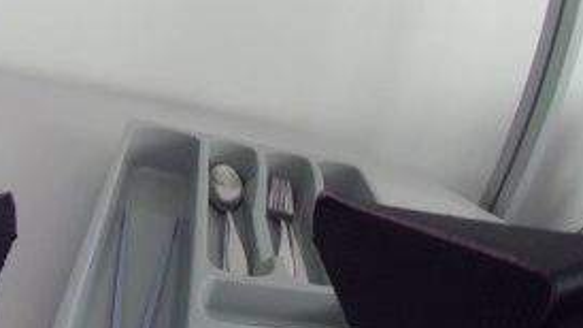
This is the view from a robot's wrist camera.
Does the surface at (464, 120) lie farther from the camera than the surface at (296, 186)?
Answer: yes
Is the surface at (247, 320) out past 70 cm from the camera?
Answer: no
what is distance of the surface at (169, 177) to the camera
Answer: 54.5 cm
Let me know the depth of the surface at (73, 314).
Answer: 27.3 cm
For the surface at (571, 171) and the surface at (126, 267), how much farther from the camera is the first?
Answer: 68.5 cm
